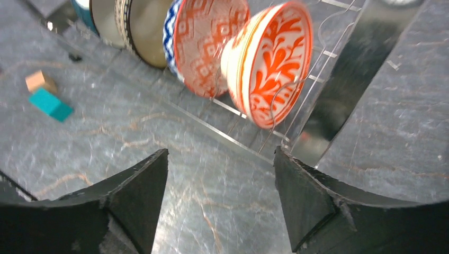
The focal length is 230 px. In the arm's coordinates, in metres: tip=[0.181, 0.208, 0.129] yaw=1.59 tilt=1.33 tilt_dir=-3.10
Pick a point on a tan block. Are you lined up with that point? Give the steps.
Tan block: at (38, 80)
Spot straight below the gripper: (234, 188)
Error right in the picture ≈ -0.280 m
Error up in the picture ≈ 0.155 m
Picture right, in the arm's axes = (cos(yaw), sin(yaw)) = (cos(1.59), sin(1.59)) = (-0.019, 1.000)
Picture up, in the arm's axes = (-sin(yaw), cos(yaw)) = (-1.000, -0.019)
Move = error right * picture right + error up * picture up = -0.280 * (-0.019, 1.000) + 0.155 * (-1.000, -0.019) = (-0.150, -0.283) m
Goal = tip + move = (0.181, 0.208) + (-0.150, -0.283) = (0.031, -0.075) m
Length of the move = sqrt((-0.150)^2 + (-0.283)^2) = 0.320 m
Lined up (within 0.02 m)? 0.320 >= 0.02, so no
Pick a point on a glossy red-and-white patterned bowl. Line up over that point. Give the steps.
Glossy red-and-white patterned bowl: at (267, 54)
Spot straight below the gripper: (234, 188)
Error right in the picture ≈ 0.044 m
Error up in the picture ≈ 0.132 m
Picture right, in the arm's axes = (cos(yaw), sin(yaw)) = (cos(1.59), sin(1.59)) = (-0.019, 1.000)
Picture up, in the arm's axes = (-sin(yaw), cos(yaw)) = (-1.000, -0.019)
Move = error right * picture right + error up * picture up = 0.044 * (-0.019, 1.000) + 0.132 * (-1.000, -0.019) = (-0.133, 0.041) m
Goal = tip + move = (0.181, 0.208) + (-0.133, 0.041) = (0.048, 0.249) m
Length of the move = sqrt((-0.133)^2 + 0.041^2) = 0.139 m
Lined up before the move (within 0.02 m)? 0.139 >= 0.02, so no
